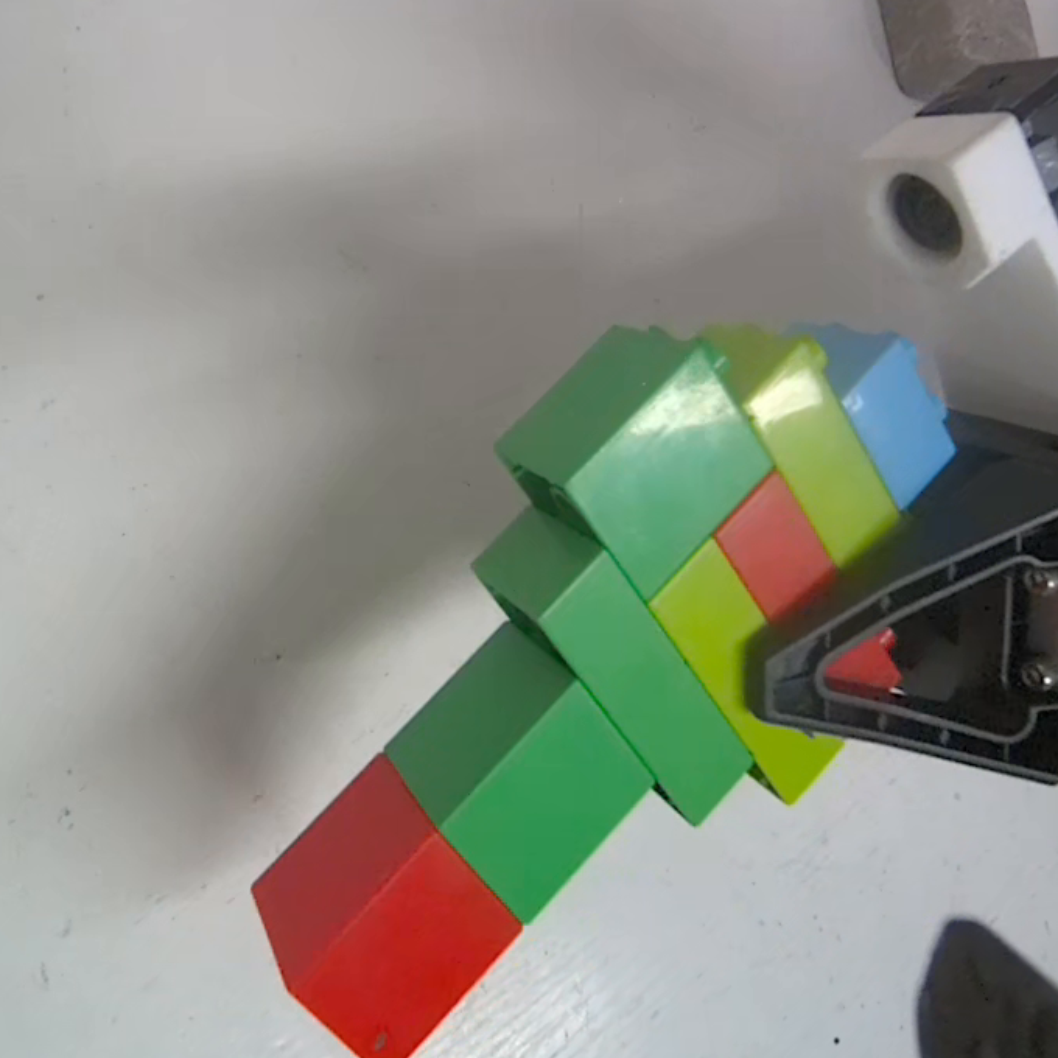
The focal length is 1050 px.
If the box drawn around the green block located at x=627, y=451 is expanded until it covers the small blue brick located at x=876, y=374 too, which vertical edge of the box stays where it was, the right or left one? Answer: left
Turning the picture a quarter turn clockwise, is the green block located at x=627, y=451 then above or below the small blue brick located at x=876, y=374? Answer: above
